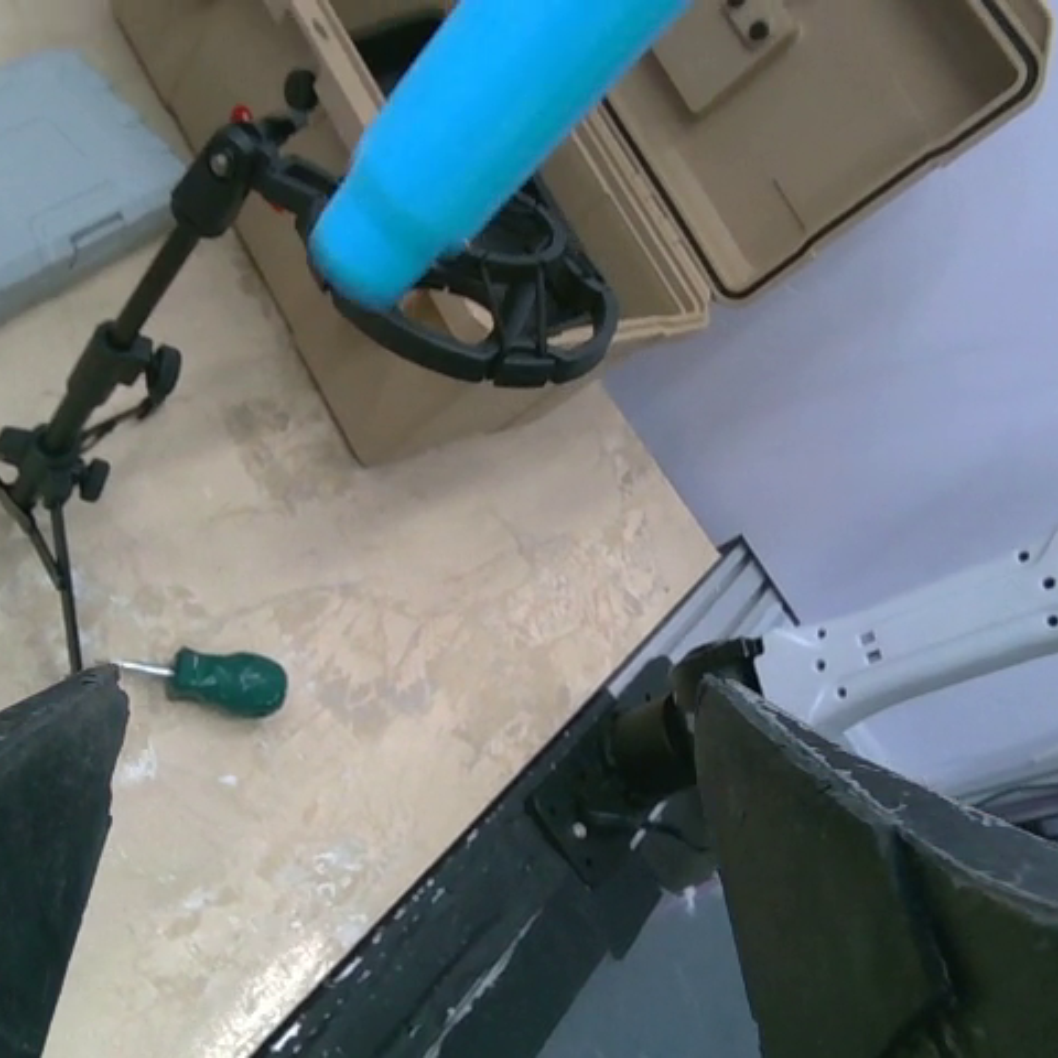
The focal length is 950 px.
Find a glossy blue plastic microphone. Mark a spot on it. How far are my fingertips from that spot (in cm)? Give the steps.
Where the fingertips would meet: at (410, 693), depth ≈ 14.8 cm
Glossy blue plastic microphone: at (521, 60), depth ≈ 17.3 cm
Ahead = object depth - fingertip depth = 17.3 - 14.8 = 2.5 cm
Right of the fingertips ≈ 1.9 cm
Down from the fingertips ≈ -11.2 cm
Straight-line distance = √(ahead² + right² + down²) = √(2.5² + 1.9² + (-11.2)²) = 11.6 cm
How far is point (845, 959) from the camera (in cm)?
9.1
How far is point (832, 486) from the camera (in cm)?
80.7
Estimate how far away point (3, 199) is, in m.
0.503
